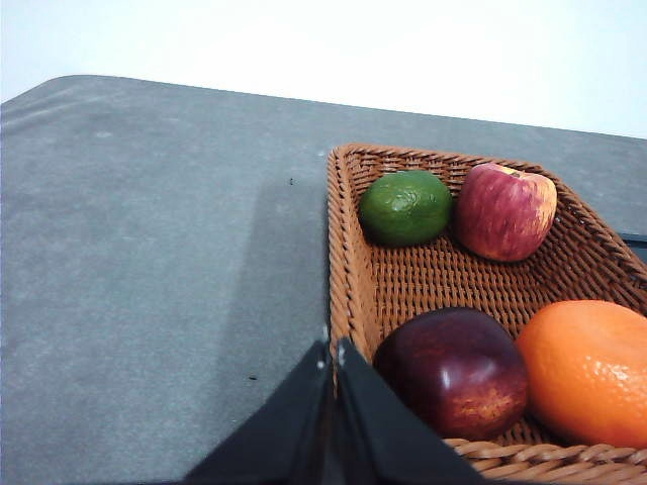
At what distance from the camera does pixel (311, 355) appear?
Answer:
It's roughly 11.4 centimeters from the lens.
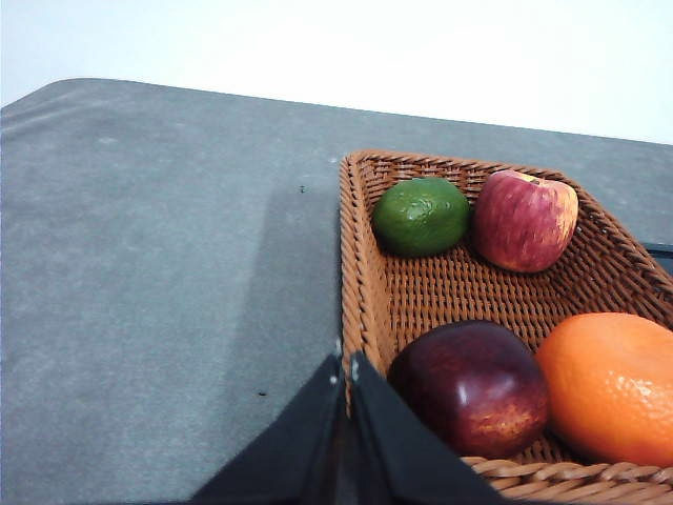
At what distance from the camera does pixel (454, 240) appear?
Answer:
It's roughly 35.5 centimeters from the lens.
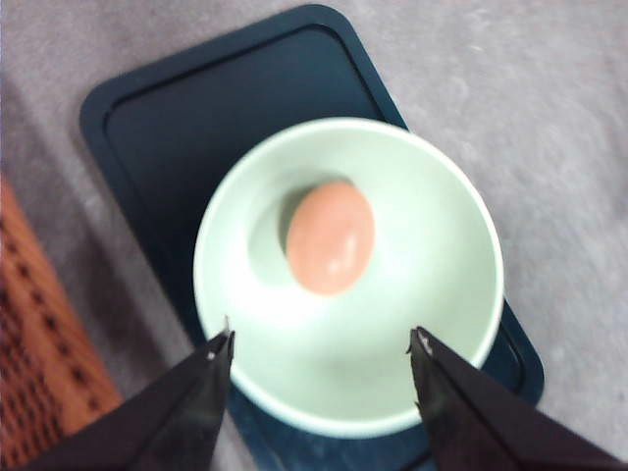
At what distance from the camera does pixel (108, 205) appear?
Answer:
It's roughly 23.4 centimeters from the lens.
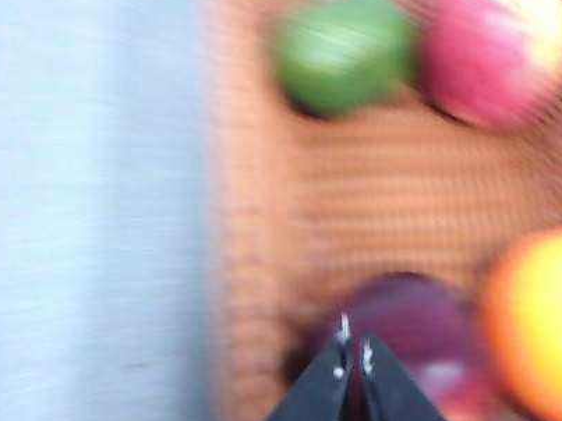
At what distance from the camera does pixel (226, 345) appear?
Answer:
It's roughly 20.3 centimeters from the lens.
